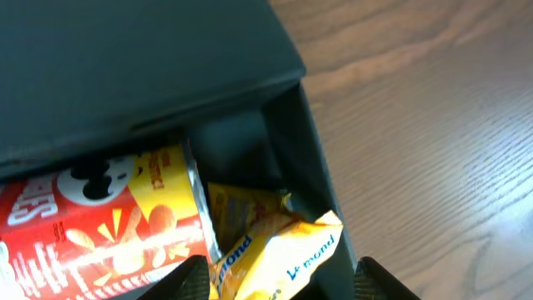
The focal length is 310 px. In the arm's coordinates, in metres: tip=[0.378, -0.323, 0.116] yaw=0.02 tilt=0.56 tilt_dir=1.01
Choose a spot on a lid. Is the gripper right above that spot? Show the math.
Lid: pixel (97, 62)
Going straight down, the gripper lands at: (238, 231)
Offset right in the picture ≈ -0.061 m
Offset up in the picture ≈ 0.074 m
Picture right, in the arm's axes = (cos(yaw), sin(yaw)) = (cos(0.02), sin(0.02)) = (1.000, 0.020)
Picture up, in the arm's axes = (-sin(yaw), cos(yaw)) = (-0.020, 1.000)
Move = offset right × picture right + offset up × picture up = -0.061 × (1.000, 0.020) + 0.074 × (-0.020, 1.000) = (-0.062, 0.073) m
Target = tip + move = (0.378, -0.323) + (-0.062, 0.073) = (0.316, -0.250) m
Length of the move = √((-0.062)² + 0.073²) = 0.096 m
Lined up (within 0.02 m)? 0.096 ≥ 0.02, so no
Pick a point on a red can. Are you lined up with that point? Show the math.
Red can: pixel (89, 229)
Going straight down, the gripper lands at: (238, 231)
Offset right in the picture ≈ -0.063 m
Offset up in the picture ≈ 0.005 m
Picture right, in the arm's axes = (cos(yaw), sin(yaw)) = (cos(0.02), sin(0.02)) = (1.000, 0.020)
Picture up, in the arm's axes = (-sin(yaw), cos(yaw)) = (-0.020, 1.000)
Move = offset right × picture right + offset up × picture up = -0.063 × (1.000, 0.020) + 0.005 × (-0.020, 1.000) = (-0.063, 0.004) m
Target = tip + move = (0.378, -0.323) + (-0.063, 0.004) = (0.315, -0.319) m
Length of the move = √((-0.063)² + 0.004²) = 0.063 m
Lined up (within 0.02 m)? 0.063 ≥ 0.02, so no
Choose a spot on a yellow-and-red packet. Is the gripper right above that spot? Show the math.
Yellow-and-red packet: pixel (259, 275)
Going straight down, the gripper lands at: (238, 231)
Offset right in the picture ≈ 0.007 m
Offset up in the picture ≈ -0.016 m
Picture right, in the arm's axes = (cos(yaw), sin(yaw)) = (cos(0.02), sin(0.02)) = (1.000, 0.020)
Picture up, in the arm's axes = (-sin(yaw), cos(yaw)) = (-0.020, 1.000)
Move = offset right × picture right + offset up × picture up = 0.007 × (1.000, 0.020) + (-0.016) × (-0.020, 1.000) = (0.007, -0.016) m
Target = tip + move = (0.378, -0.323) + (0.007, -0.016) = (0.385, -0.339) m
Length of the move = √(0.007² + (-0.016)²) = 0.017 m
Lined up (within 0.02 m)? 0.017 < 0.02, so yes
